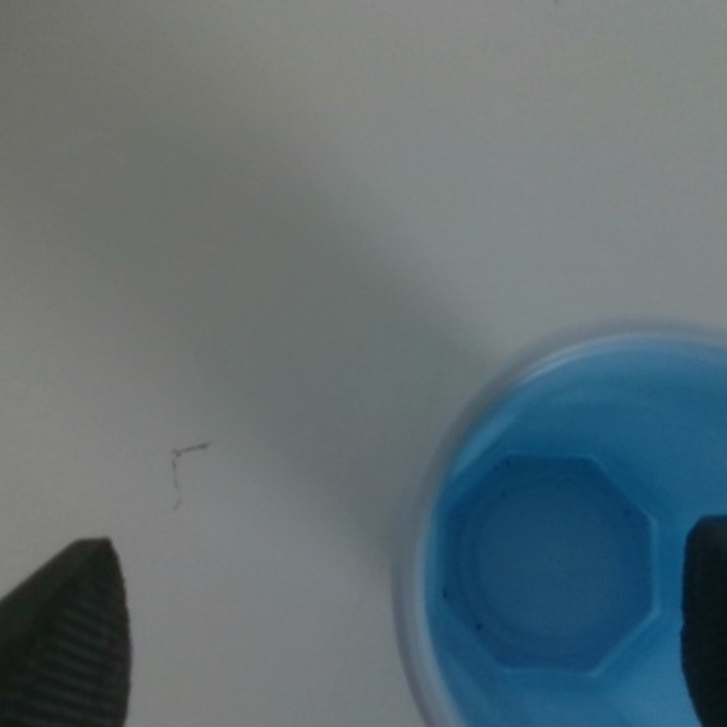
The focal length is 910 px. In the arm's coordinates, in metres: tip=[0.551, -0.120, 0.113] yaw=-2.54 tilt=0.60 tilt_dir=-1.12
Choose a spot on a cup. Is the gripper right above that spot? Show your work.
Cup: at (655, 536)
Spot straight below the gripper: (369, 594)
Error right in the picture ≈ 0.061 m
Error up in the picture ≈ 0.011 m
Picture right, in the arm's axes = (cos(yaw), sin(yaw)) = (cos(-2.54), sin(-2.54)) = (-0.824, -0.566)
Picture up, in the arm's axes = (-sin(yaw), cos(yaw)) = (0.566, -0.824)
Move = error right × picture right + error up × picture up = 0.061 × (-0.824, -0.566) + 0.011 × (0.566, -0.824) = (-0.044, -0.044) m
Target = tip + move = (0.551, -0.120) + (-0.044, -0.044) = (0.507, -0.164) m
Distance to move = √((-0.044)² + (-0.044)²) = 0.062 m
Lined up (within 0.02 m)? 0.062 ≥ 0.02, so no
